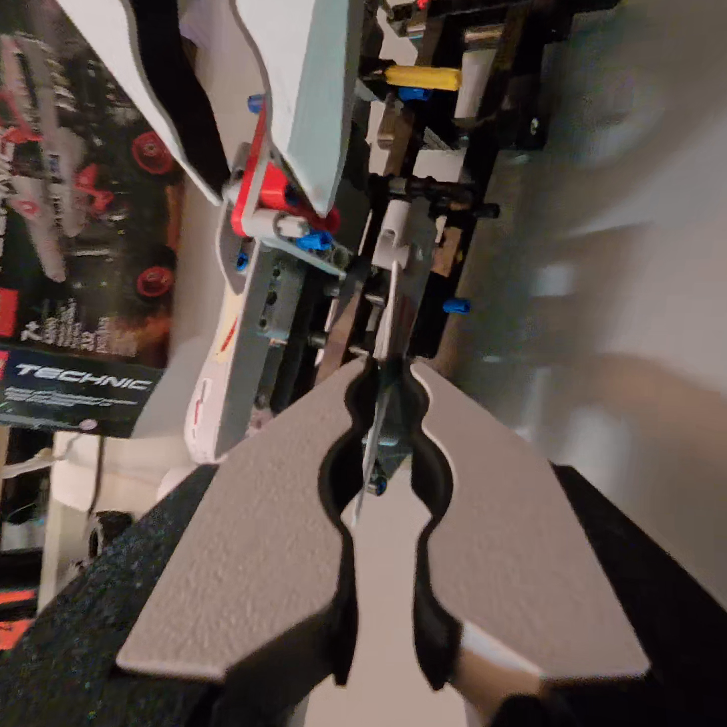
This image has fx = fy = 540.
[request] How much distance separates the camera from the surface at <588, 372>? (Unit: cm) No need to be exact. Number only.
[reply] 17
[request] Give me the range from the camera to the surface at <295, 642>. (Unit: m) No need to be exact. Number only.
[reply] 0.06
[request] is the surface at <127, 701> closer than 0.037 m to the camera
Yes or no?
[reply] no
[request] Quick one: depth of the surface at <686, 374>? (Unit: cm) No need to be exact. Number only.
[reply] 15
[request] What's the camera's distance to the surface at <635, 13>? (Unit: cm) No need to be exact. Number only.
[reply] 18
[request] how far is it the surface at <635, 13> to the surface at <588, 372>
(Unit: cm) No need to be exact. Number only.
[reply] 11
